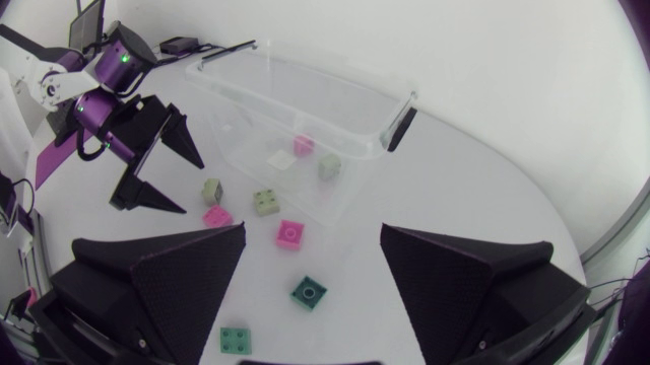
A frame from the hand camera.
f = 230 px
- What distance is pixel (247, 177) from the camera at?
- 37 centimetres
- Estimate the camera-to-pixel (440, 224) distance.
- 33 centimetres
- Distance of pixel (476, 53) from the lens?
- 40 centimetres
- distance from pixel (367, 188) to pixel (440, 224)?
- 14 centimetres
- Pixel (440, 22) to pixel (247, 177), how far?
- 55 centimetres
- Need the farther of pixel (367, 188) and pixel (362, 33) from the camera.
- pixel (362, 33)
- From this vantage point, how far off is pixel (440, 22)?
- 41 centimetres
